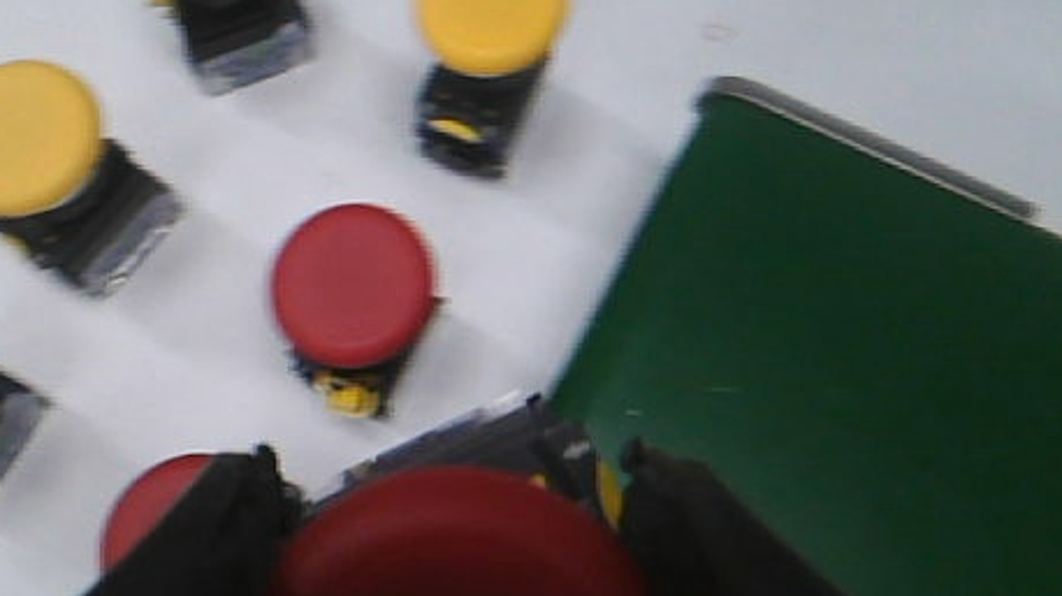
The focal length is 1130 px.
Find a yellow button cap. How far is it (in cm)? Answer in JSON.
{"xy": [22, 133], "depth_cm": 26.6}
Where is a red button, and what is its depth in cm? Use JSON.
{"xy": [351, 277], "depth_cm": 25.6}
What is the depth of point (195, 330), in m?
0.33
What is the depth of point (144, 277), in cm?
33.4
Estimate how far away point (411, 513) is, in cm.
10.4
